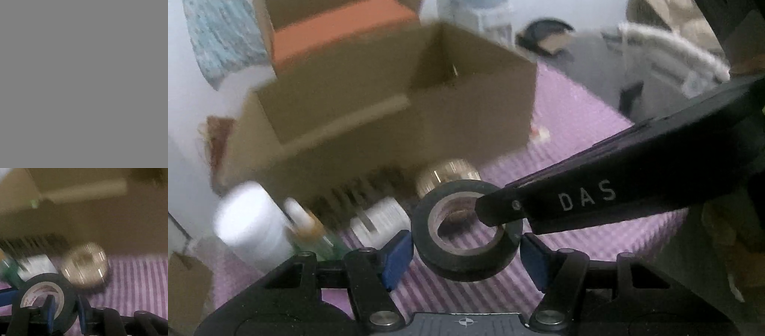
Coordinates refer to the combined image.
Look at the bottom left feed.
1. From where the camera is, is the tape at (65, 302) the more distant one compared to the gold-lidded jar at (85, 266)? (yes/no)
no
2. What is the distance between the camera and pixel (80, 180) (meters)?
0.387
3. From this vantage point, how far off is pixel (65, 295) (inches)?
5.5
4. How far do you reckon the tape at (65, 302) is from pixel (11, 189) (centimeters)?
29.7
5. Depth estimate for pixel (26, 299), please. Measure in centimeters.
15.4
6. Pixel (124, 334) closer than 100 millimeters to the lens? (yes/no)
yes
